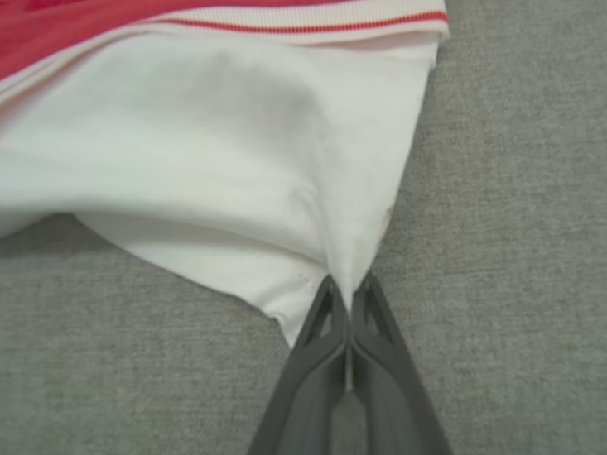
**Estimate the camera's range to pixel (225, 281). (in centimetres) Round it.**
10 centimeters

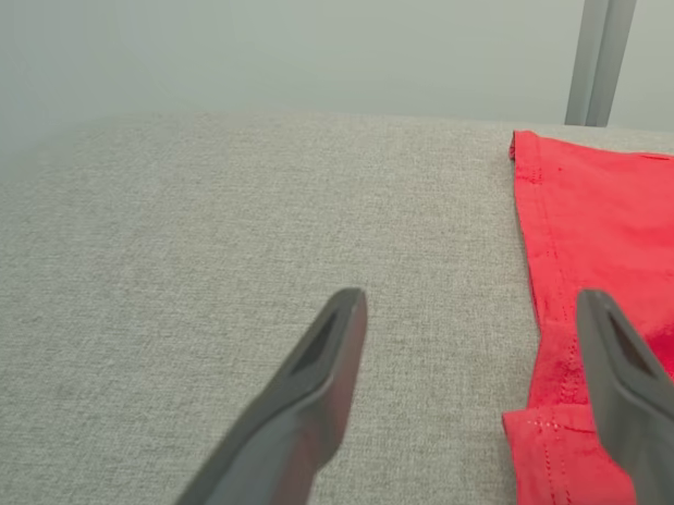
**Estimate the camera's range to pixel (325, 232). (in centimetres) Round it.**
30 centimeters

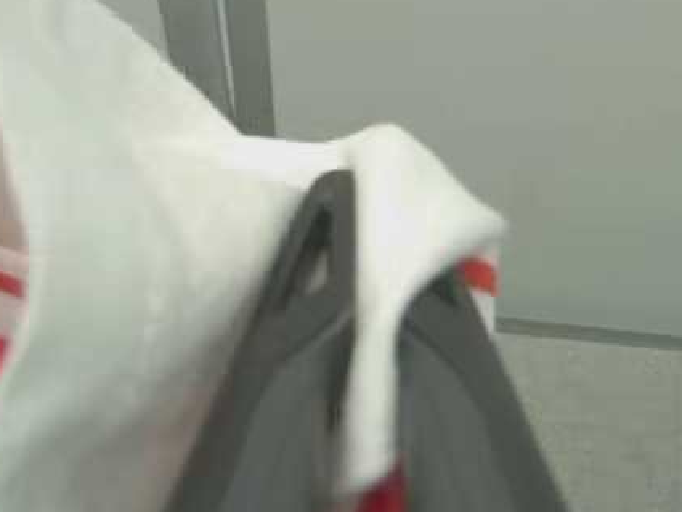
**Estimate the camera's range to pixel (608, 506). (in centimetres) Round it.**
25 centimeters

